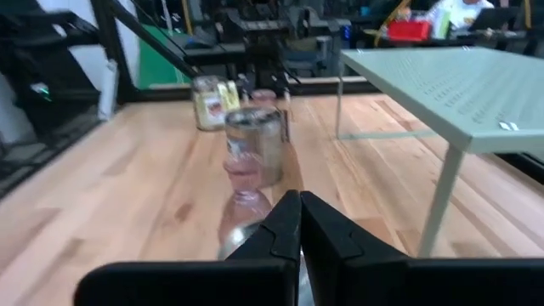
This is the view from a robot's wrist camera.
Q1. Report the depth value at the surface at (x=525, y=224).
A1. Approximately 30 cm.

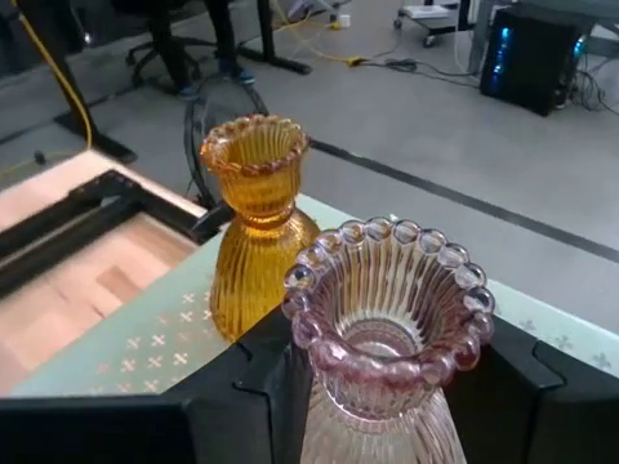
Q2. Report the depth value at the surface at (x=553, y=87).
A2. Approximately 217 cm.

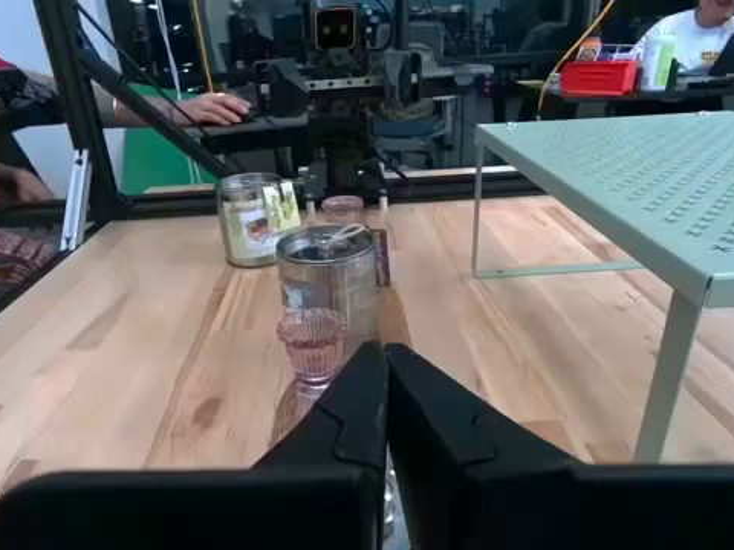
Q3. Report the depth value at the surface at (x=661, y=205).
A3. Approximately 23 cm.

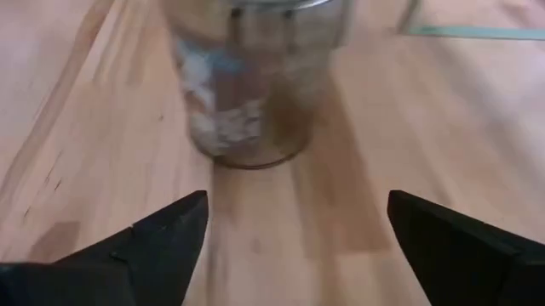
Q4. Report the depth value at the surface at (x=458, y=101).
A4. Approximately 21 cm.

